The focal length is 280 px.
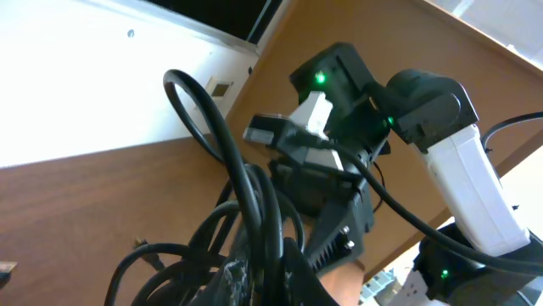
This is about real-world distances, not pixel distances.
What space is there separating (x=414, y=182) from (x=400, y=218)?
0.14 metres

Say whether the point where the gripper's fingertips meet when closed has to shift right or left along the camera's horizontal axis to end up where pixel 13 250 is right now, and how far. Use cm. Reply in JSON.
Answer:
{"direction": "left", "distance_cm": 42.1}

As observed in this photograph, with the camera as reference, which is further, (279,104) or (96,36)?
(279,104)

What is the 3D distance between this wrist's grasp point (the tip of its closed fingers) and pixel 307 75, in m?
0.20

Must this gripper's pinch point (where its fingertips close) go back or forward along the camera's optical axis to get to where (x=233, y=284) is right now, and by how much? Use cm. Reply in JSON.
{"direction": "back", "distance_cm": 3.3}

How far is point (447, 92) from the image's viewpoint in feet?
0.84

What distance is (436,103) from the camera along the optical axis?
0.26m

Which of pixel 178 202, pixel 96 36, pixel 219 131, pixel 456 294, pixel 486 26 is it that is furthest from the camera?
pixel 486 26

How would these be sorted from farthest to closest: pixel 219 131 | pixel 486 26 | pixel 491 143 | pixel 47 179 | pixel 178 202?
pixel 486 26 → pixel 491 143 → pixel 178 202 → pixel 47 179 → pixel 219 131

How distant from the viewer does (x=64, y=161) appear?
2.085 feet

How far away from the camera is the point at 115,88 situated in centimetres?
63.1

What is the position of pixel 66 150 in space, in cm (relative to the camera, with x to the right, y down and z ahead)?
(-48.0, -0.8, 63.8)

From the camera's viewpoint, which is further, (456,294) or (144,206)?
(144,206)

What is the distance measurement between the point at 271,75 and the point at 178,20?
1.485 ft

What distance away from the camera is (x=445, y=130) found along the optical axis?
27.2 centimetres

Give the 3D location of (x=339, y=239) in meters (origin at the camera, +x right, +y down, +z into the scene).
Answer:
(0.056, 0.070, 0.226)

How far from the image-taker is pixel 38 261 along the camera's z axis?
0.46 metres

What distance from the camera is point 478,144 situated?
28.3cm

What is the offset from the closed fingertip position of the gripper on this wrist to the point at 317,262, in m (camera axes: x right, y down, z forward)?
(0.036, 0.050, 0.116)

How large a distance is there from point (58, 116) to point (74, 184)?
0.496ft

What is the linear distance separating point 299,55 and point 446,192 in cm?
80.3

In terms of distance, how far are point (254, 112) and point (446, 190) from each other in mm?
886

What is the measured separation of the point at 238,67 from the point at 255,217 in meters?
0.97

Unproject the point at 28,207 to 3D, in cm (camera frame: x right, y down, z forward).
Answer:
(-45.7, 10.2, 51.2)

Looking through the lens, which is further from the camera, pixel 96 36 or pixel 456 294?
pixel 96 36

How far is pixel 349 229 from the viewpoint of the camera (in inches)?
8.71

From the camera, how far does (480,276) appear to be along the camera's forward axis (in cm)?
33.3
